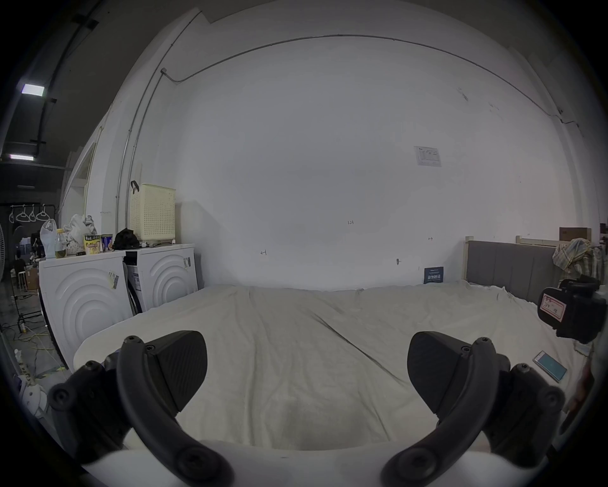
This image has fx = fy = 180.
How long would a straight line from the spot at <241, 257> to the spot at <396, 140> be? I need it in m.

1.515 meters

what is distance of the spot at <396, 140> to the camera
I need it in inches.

44.0 inches

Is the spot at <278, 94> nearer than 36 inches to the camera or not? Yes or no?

No

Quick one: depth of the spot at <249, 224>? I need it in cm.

134.8 centimeters

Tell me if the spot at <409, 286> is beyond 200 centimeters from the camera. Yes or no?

No

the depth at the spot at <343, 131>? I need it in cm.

118.7 centimeters

